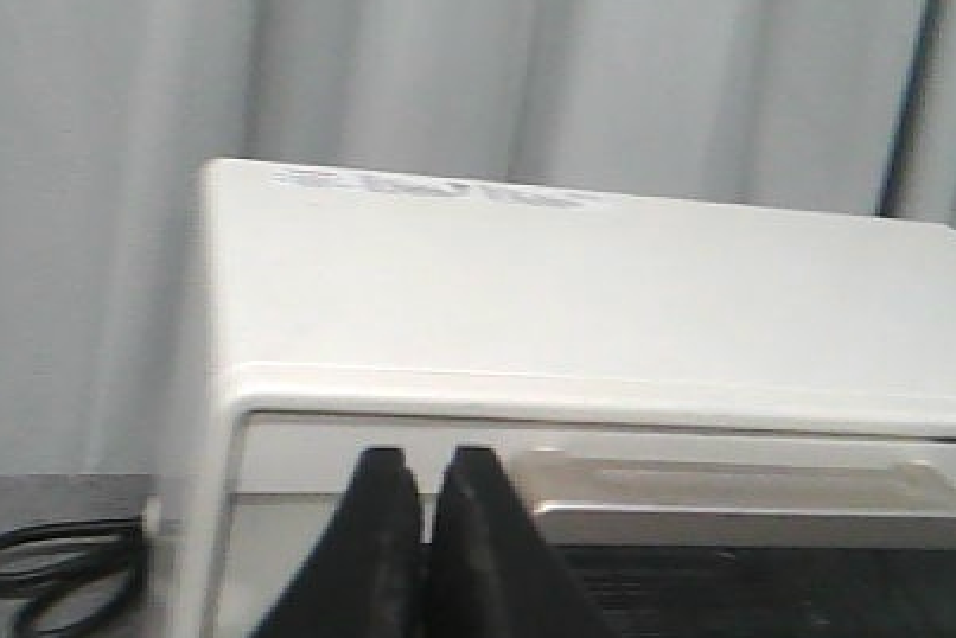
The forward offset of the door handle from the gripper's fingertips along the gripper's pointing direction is 17.4cm.
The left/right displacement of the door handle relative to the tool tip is 9.0cm to the right.
